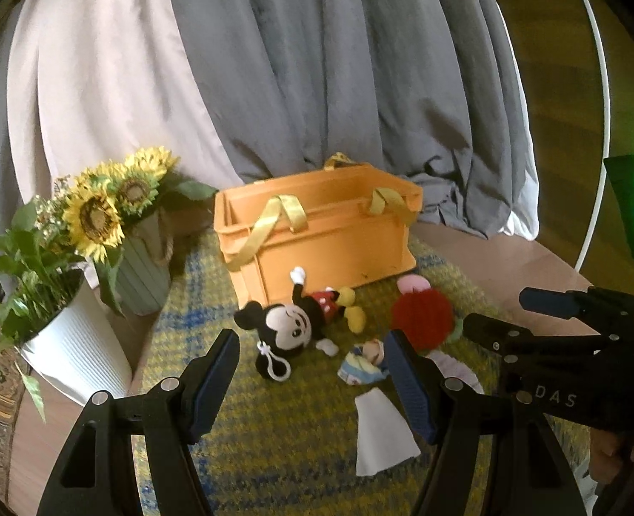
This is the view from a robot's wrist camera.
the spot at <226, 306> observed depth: 0.379 m
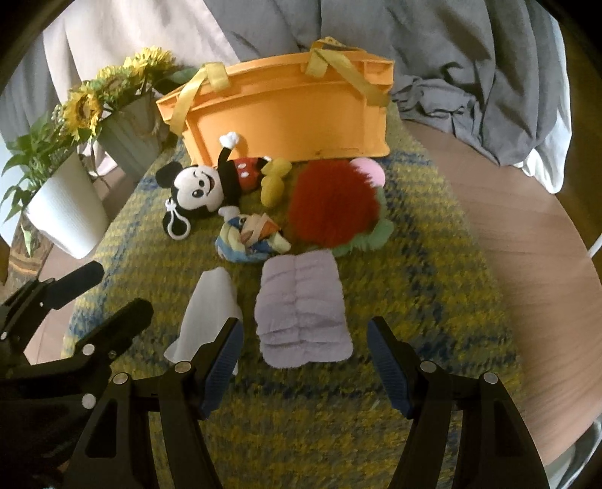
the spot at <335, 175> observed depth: 0.163 m
